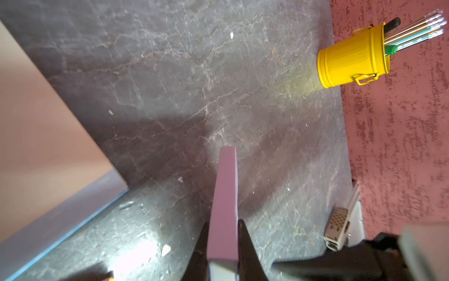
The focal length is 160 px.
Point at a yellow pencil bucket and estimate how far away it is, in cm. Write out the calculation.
Location: (354, 60)
Edges: (349, 38), (361, 85)
Size in the image = sqrt((361 - 349)^2 + (85 - 38)^2) = 49 px
Real size: about 10.5 cm
Distance from the camera = focal length * real size / size in the image = 160 * 10.5 / 49 = 34.3 cm
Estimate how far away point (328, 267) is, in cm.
13.0
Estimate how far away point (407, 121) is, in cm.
45.2
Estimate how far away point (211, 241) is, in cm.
7.0
